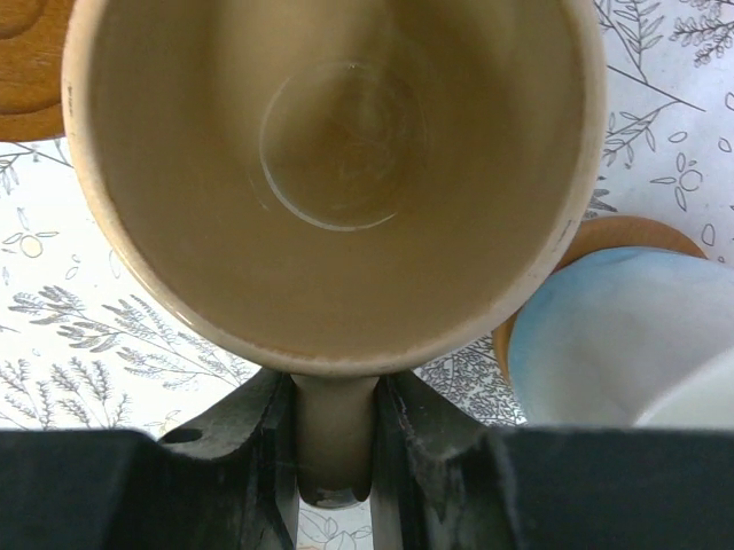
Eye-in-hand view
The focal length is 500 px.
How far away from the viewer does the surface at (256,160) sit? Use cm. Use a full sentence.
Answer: The surface at (256,160) has a depth from the camera of 14.7 centimetres.
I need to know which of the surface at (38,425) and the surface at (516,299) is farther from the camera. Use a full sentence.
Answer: Checking the surface at (38,425) against the surface at (516,299), the farther from the camera turns out to be the surface at (38,425).
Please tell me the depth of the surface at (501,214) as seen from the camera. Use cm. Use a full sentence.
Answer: From where the picture was taken, the surface at (501,214) is about 10.5 centimetres away.
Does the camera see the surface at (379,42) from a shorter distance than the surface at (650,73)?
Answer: yes
